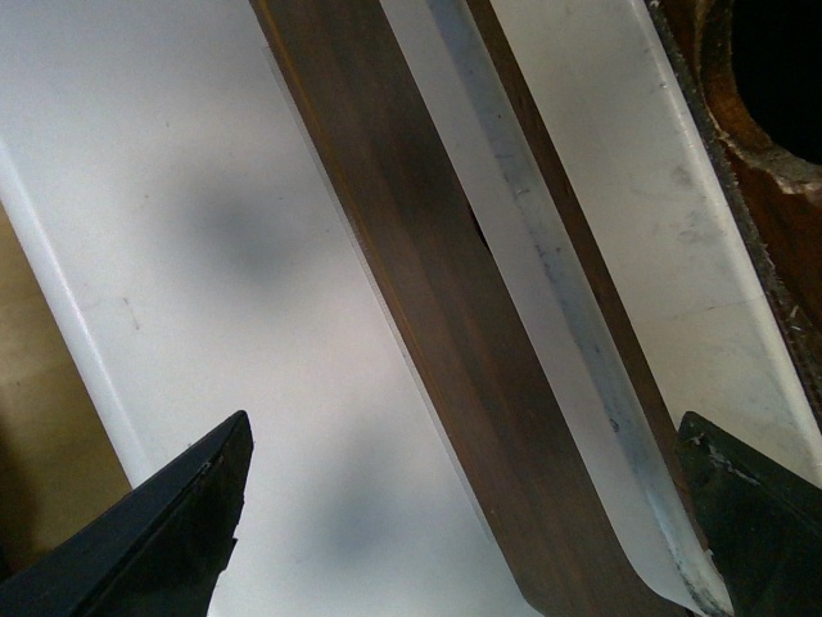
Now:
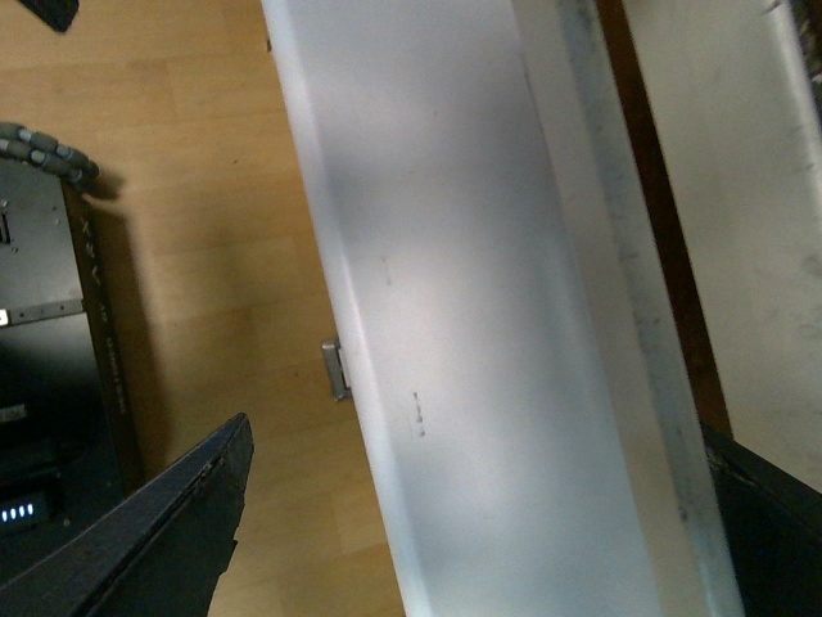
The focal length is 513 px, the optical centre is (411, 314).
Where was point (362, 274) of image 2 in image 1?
[101, 321]
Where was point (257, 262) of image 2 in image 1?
hidden
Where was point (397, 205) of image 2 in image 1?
[132, 234]
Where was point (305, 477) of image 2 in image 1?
hidden
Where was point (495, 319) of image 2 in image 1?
[275, 340]
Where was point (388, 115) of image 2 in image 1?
[103, 131]
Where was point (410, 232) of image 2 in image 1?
[154, 262]
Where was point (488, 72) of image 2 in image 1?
[222, 68]
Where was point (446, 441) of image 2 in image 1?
hidden
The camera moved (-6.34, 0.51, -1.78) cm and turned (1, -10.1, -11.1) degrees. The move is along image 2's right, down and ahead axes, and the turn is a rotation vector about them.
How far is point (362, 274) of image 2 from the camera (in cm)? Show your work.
In image 1: (101, 321)
Lens distortion: small
Corrected for the turn = (101, 321) rotated by (-1, 10.1, 11.1) degrees = (216, 282)
Parallax in x = 216 − 362 = -146 px
Pixels from centre = 216 − 411 = -195 px
Depth = (focal length × move right − pixels from centre × move ahead) ÷ parallax = (513 × (-6.34) − (-195) × (-1.78)) ÷ (-146) = (-3252.42 − 347.1) ÷ (-146) = -3599.52 ÷ (-146) = 24.7 cm
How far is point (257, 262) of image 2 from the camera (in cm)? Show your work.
In image 1: hidden, so can't triangulate
Depth ≈ 92.2 cm
